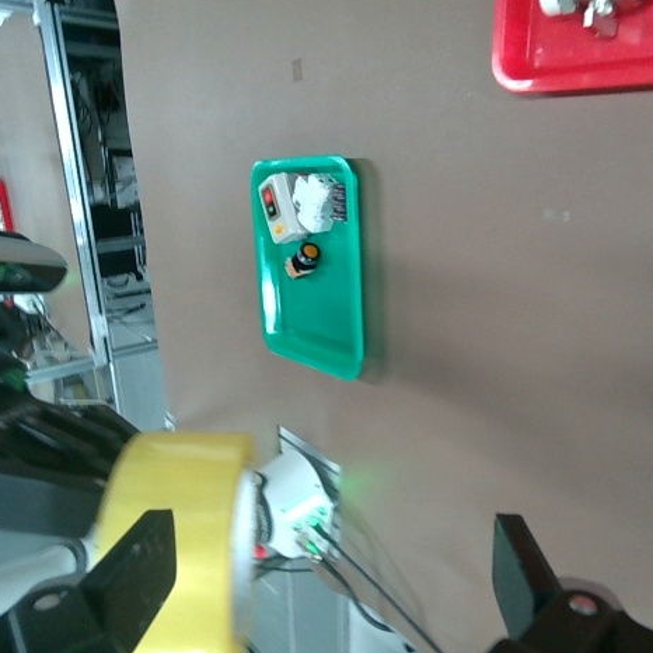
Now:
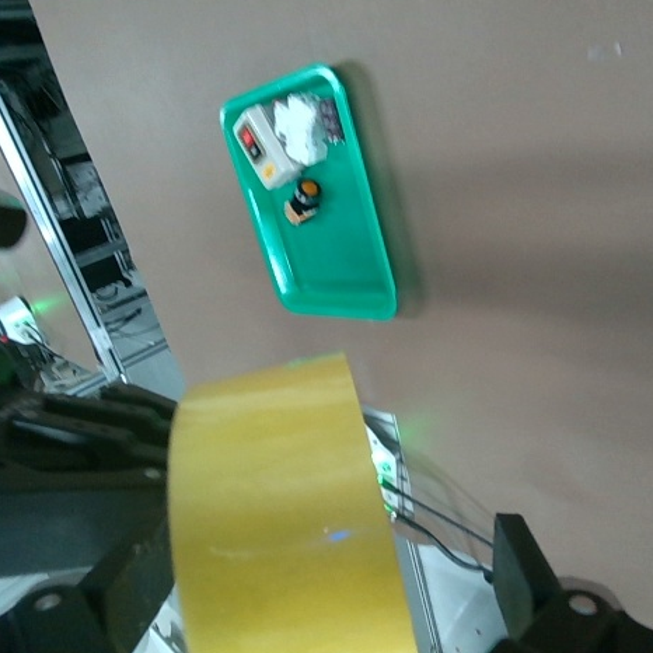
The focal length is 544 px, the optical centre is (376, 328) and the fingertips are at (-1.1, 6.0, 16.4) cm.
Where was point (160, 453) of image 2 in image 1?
[108, 468]
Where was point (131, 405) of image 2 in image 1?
[101, 426]
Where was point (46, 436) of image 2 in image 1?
[38, 439]
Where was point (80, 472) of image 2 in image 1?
[53, 471]
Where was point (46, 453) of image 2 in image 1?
[35, 450]
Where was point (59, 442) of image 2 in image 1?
[46, 445]
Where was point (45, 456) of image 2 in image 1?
[34, 451]
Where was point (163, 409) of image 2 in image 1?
[123, 433]
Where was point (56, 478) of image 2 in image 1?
[40, 469]
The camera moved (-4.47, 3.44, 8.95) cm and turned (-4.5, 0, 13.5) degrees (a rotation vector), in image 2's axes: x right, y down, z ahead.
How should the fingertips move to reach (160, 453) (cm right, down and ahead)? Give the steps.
Same point in image 1: (108, 468)
Lens distortion: small, but there's too little parallax to triangulate reliably
Estimated depth ≈ 16.5 cm
Right of the camera = (x − centre x) × depth / focal length = (160 − 376) × 16.5 / 544 = -6.6 cm
Down from the camera = (y − centre y) × depth / focal length = (453 − 328) × 16.5 / 544 = 3.8 cm
Offset = (right, down, depth) − fingertips = (-6.6, 3.8, 16.5) − (-1.1, 6.0, 16.4) = (-5.5, -2.2, 0.1) cm
Between the fingers? no
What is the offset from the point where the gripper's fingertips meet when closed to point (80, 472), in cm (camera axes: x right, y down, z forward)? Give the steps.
Same point in image 1: (53, 471)
Lens distortion: small, but there's too little parallax to triangulate reliably
Estimated depth ≈ 15.3 cm
Right of the camera = (x − centre x) × depth / focal length = (80 − 376) × 15.3 / 544 = -8.3 cm
Down from the camera = (y − centre y) × depth / focal length = (472 − 328) × 15.3 / 544 = 4.1 cm
Offset = (right, down, depth) − fingertips = (-8.3, 4.1, 15.3) − (-1.1, 6.0, 16.4) = (-7.2, -1.9, -1.1) cm
Between the fingers? no
